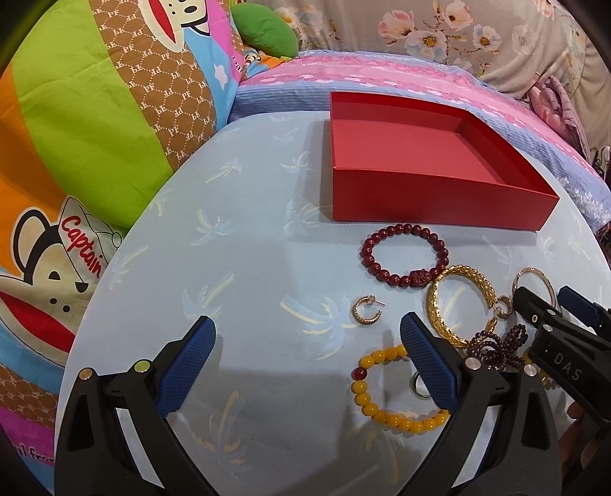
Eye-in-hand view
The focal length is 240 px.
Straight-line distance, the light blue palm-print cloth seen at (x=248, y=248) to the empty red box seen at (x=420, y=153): 23.9 centimetres.
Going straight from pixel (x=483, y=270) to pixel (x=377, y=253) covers 9.1 centimetres.
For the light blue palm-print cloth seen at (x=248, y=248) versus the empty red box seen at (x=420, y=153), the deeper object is the empty red box.
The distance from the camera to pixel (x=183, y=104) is 26.0 centimetres.
